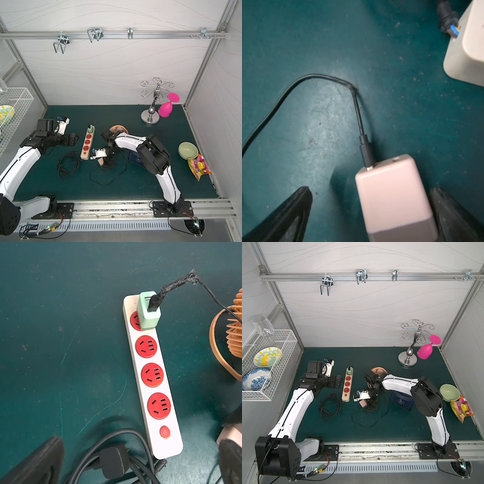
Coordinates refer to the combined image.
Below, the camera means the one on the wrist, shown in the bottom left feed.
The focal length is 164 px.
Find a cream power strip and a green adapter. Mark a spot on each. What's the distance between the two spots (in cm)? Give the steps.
Cream power strip: pixel (153, 375), depth ≈ 25.2 cm
Green adapter: pixel (147, 314), depth ≈ 23.1 cm
Gap across the image ≈ 8.4 cm
Depth gap = 25.2 - 23.1 = 2.1 cm
Straight-line distance = √(gap across the image² + depth gap²) = √(8.4² + 2.1²) = 8.7 cm
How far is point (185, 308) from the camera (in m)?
0.33
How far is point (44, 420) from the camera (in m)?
0.24
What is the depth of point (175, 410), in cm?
27.3
